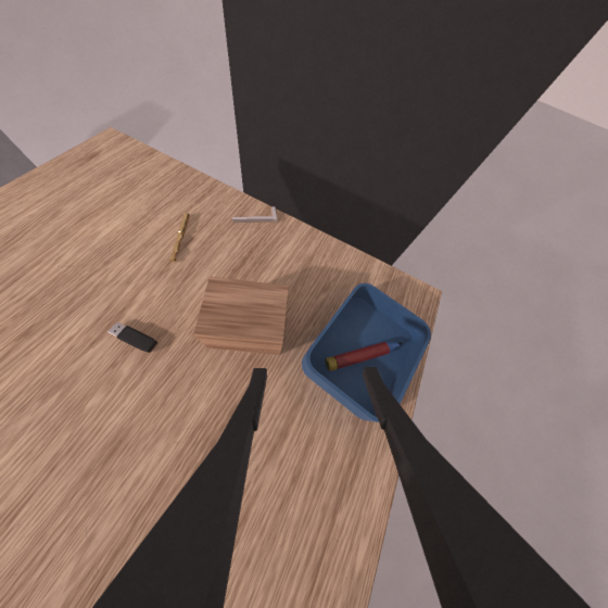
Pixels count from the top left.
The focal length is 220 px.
viewer distance to the marker @ (359, 355) - 0.243 m
the USB stick @ (134, 337) depth from viewpoint - 0.224 m
lens-to-tray @ (361, 331) distance - 0.270 m
farther target (the block @ (242, 316), the hex key @ (258, 219)) - The hex key
pixel (307, 22) range from camera - 0.402 m
far object pixel (492, 480) vs pixel (315, 455) - Pixel (492, 480)
